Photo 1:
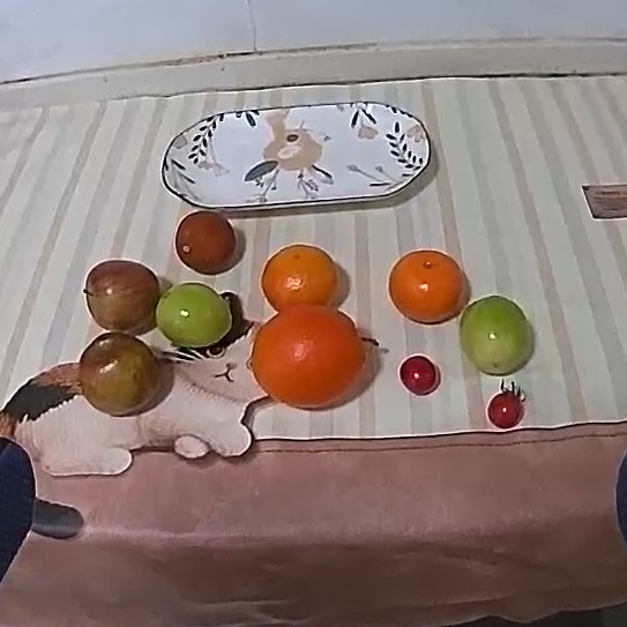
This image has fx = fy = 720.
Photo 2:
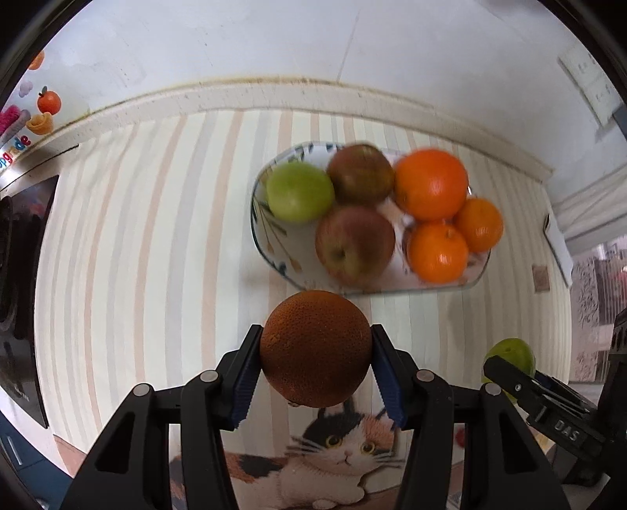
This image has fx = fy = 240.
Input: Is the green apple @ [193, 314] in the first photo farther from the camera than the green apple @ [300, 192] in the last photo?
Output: Yes
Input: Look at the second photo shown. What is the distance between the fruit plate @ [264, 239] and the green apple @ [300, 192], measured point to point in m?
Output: 0.051 m
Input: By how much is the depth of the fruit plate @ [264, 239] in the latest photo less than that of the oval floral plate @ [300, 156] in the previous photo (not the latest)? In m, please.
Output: 0.554 m
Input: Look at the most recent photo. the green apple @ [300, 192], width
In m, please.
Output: 0.055 m
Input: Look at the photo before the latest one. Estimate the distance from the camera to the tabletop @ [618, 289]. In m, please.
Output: 0.606 m
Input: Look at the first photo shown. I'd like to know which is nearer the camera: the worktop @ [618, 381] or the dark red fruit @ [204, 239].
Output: The worktop
